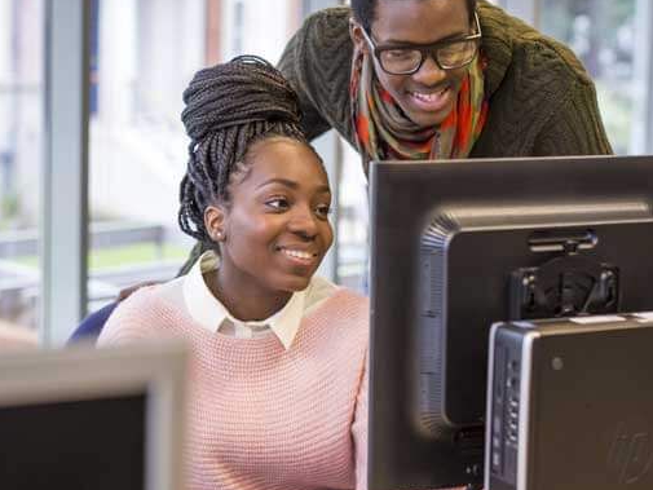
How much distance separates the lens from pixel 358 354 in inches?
67.7

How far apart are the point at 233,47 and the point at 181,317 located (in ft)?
10.7

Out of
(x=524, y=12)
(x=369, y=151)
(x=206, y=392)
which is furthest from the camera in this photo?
(x=524, y=12)

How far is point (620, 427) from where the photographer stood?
1.29m

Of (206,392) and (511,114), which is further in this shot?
(511,114)

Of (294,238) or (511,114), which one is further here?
(511,114)

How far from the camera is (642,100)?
6681 millimetres

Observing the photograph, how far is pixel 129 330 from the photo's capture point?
1.74m

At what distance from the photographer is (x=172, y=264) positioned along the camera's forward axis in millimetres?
4784

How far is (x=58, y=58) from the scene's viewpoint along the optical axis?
14.2ft

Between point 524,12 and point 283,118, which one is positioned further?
point 524,12

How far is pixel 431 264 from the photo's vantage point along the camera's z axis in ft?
4.34

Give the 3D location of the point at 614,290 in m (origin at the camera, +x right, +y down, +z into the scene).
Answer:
(0.30, 0.05, 1.40)

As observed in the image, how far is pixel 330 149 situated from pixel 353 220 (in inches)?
14.3

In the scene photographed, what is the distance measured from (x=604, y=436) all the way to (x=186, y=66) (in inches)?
142

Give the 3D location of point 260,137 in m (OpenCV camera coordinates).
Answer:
(-0.09, -0.15, 1.79)

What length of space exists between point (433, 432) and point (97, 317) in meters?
0.79

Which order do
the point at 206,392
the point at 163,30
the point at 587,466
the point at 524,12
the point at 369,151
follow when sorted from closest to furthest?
the point at 587,466 → the point at 206,392 → the point at 369,151 → the point at 163,30 → the point at 524,12

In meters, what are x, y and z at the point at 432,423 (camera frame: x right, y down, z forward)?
(0.11, 0.18, 1.36)

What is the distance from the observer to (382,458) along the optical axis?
1.36 metres

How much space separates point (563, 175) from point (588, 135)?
2.13ft

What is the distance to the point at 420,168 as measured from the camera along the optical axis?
1.32 metres

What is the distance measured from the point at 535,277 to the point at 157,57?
136 inches
